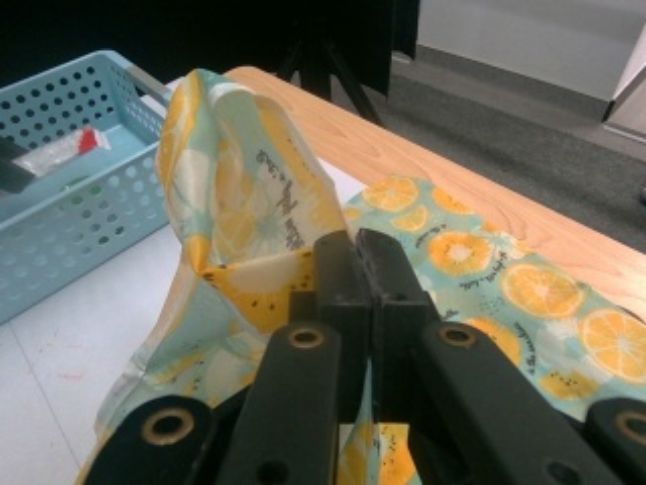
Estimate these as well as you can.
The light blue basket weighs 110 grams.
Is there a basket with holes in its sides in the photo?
Yes, there is.

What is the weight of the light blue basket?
110 grams

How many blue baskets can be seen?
There is one blue basket.

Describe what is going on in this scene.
A black gripper is holding a thin, fruit-patterned piece of material over a table with a white surface and a wooden edge. A light blue basket with a few items inside sits to the left. Grey flooring and a dark area are visible in the background.

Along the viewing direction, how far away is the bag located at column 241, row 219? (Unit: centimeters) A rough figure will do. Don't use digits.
thirteen centimetres

